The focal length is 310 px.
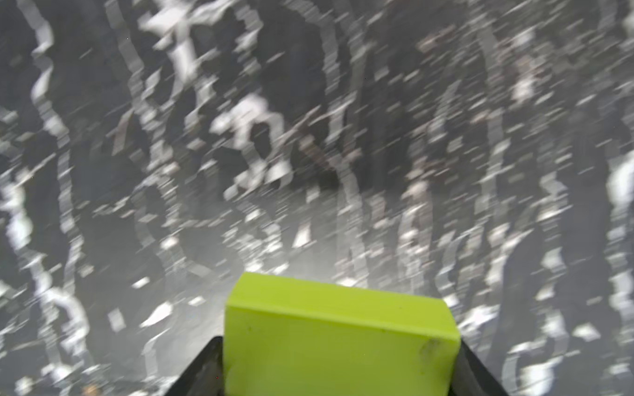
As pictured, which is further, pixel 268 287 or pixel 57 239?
pixel 57 239

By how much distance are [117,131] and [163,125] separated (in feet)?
0.071

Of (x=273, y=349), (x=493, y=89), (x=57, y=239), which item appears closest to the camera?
(x=273, y=349)

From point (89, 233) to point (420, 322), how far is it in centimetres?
16.0

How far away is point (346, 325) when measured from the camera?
77 millimetres

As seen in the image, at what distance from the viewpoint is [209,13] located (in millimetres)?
141

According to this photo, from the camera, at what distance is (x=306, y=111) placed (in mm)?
147

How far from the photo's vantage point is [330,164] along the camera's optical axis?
152mm

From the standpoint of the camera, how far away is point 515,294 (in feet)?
0.526

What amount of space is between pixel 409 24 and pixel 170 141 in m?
0.123

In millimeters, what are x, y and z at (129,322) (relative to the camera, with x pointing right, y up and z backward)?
(-93, -57, -170)

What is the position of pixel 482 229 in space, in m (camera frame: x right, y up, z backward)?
(0.084, -0.014, -0.155)

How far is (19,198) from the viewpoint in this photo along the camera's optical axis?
16.0 cm

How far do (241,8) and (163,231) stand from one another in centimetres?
10.5

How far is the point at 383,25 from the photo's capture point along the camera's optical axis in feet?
0.454

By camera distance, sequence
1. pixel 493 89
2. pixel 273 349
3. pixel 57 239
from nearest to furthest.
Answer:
pixel 273 349
pixel 493 89
pixel 57 239

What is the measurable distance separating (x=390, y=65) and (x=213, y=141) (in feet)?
0.297

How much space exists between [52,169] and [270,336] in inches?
5.68

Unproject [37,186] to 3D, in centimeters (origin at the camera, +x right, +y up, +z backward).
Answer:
(-13.3, 0.6, -15.9)

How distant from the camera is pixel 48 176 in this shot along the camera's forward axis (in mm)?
158

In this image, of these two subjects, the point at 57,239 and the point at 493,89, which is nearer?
the point at 493,89

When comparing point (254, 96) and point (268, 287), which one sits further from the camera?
point (254, 96)

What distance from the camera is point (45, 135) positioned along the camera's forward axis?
15.5 cm
